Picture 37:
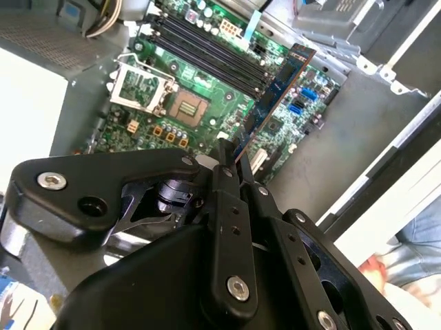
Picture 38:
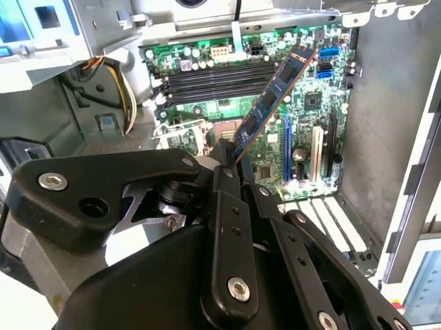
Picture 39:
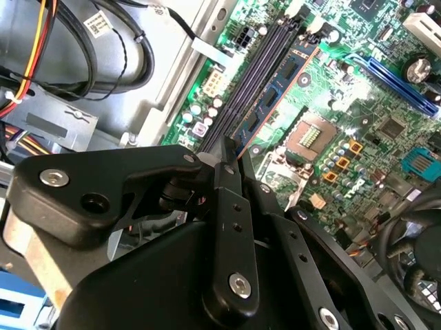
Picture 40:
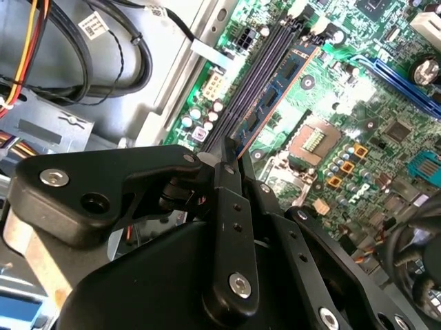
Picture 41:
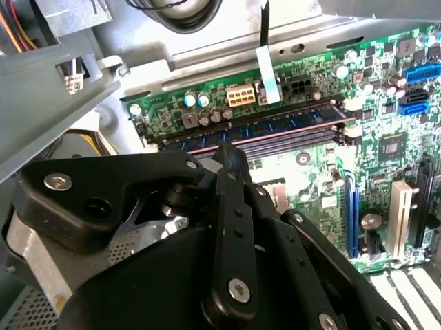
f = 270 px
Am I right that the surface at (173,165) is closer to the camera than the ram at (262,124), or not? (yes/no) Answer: Yes
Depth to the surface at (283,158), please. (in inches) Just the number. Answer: 8.9
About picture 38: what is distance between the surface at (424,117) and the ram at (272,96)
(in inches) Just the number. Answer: 5.5
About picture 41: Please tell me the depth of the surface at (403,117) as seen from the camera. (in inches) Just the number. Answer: 8.1
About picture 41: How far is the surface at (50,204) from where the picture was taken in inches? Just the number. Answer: 2.5
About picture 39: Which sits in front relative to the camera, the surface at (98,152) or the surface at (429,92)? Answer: surface at (98,152)
